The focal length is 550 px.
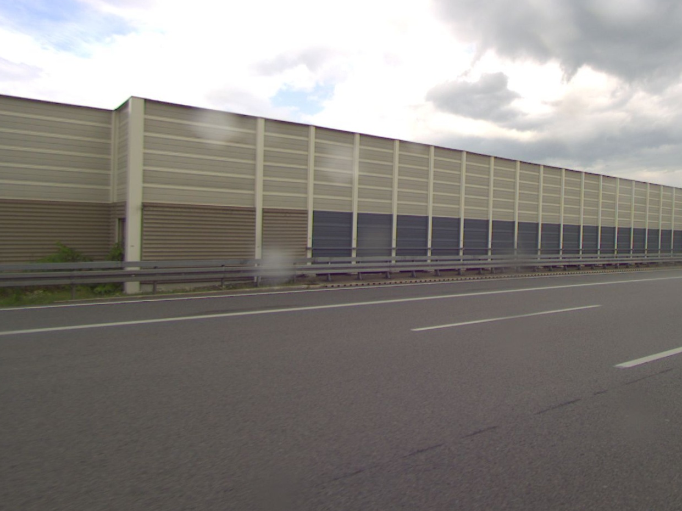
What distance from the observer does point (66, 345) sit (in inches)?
326

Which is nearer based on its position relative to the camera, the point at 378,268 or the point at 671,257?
the point at 378,268

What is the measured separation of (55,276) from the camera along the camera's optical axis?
1460 centimetres

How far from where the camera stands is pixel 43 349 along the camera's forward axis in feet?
26.7

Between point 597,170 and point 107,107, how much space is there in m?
25.8

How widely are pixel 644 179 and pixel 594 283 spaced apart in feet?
64.4

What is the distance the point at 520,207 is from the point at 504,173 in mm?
1995

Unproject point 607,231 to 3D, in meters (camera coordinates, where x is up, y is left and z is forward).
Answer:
(1.36, -16.28, 31.74)

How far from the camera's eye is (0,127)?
17610mm

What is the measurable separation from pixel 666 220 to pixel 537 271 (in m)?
17.8

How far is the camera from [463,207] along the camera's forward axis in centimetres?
2451

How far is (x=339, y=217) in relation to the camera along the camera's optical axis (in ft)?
69.0

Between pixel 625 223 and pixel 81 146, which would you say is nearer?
pixel 81 146

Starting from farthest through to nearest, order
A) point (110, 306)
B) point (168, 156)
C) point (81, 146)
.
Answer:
point (81, 146) → point (168, 156) → point (110, 306)

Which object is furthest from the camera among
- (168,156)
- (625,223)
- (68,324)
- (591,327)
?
(625,223)

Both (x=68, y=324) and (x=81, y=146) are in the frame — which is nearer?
(x=68, y=324)

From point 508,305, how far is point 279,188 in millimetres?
10069

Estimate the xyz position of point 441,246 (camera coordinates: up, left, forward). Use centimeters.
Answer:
(36, -444, 2374)

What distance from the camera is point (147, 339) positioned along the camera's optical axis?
878 cm

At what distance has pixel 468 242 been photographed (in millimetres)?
25029

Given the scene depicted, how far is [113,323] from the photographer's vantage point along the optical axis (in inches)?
414

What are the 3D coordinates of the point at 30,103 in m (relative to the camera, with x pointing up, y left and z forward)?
(4.56, 9.52, 17.96)

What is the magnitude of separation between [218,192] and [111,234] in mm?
3755
